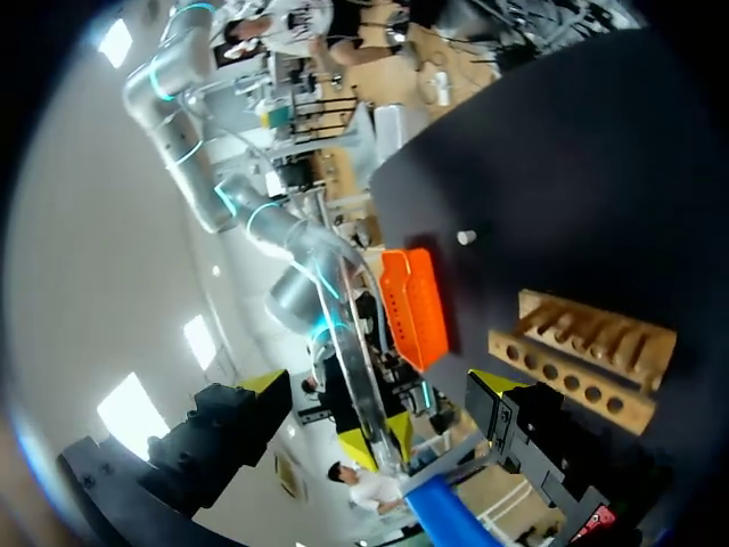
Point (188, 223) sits nine feet from the camera.
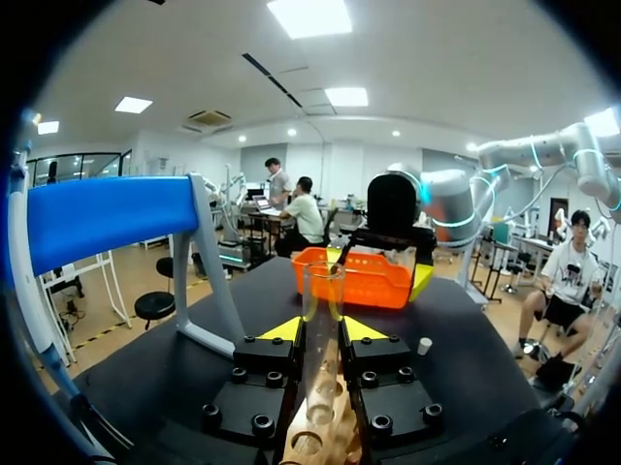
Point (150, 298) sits three feet from the camera.
